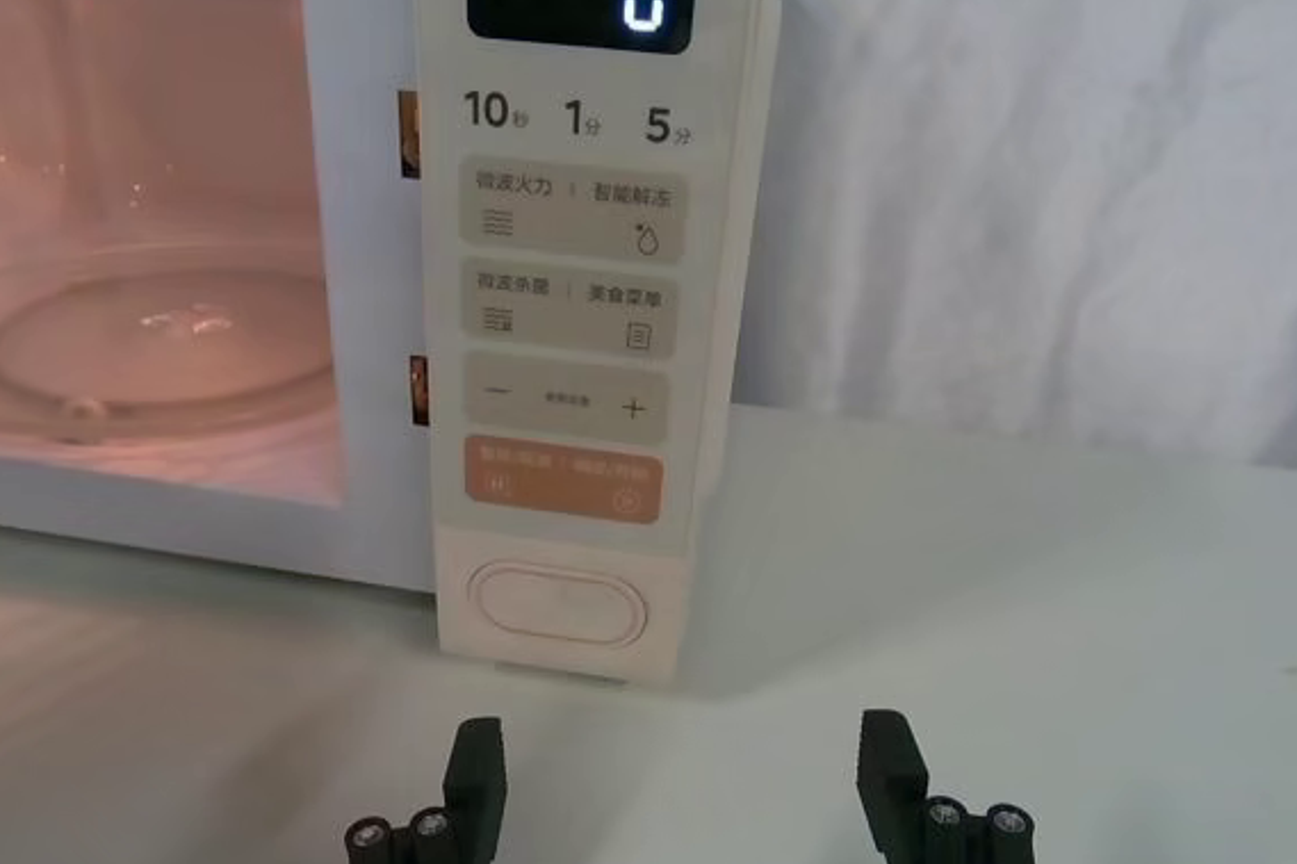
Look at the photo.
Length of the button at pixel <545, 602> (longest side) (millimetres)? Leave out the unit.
56
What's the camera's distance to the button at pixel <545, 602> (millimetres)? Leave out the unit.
284
